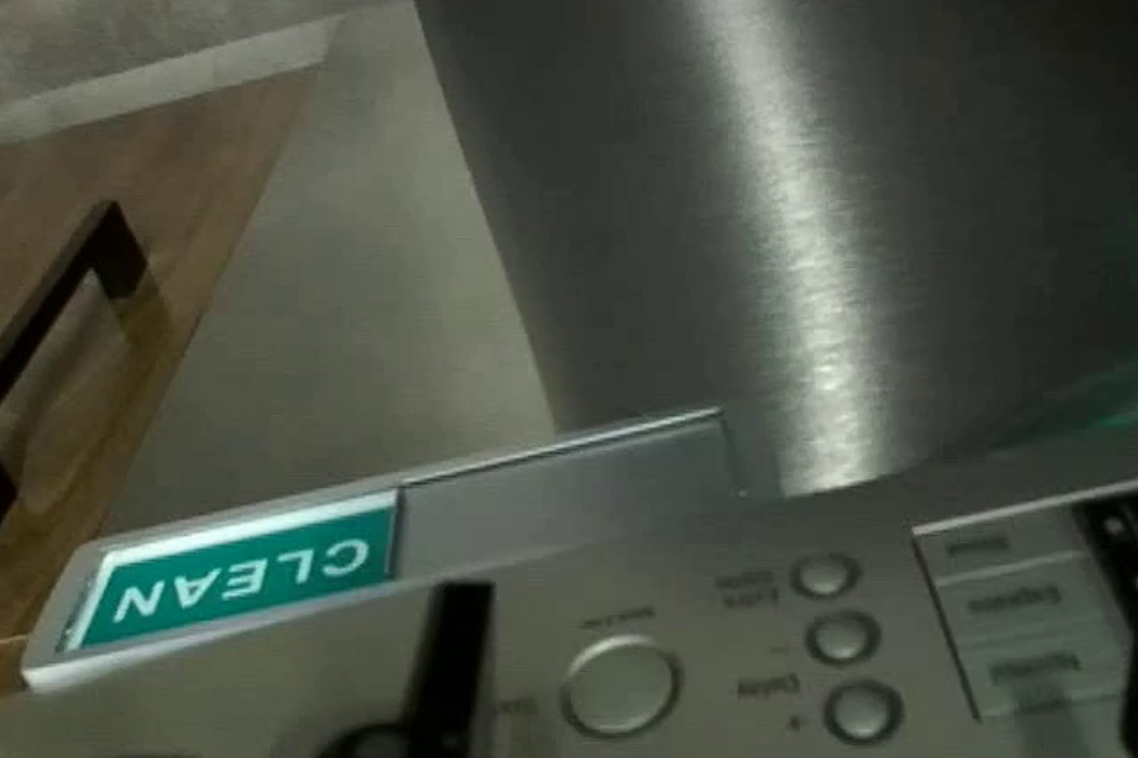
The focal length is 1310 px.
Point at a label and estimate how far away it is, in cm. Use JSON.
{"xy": [258, 565], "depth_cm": 31.0}
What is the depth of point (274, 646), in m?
0.277
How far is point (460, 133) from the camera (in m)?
0.562
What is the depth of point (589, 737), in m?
0.234
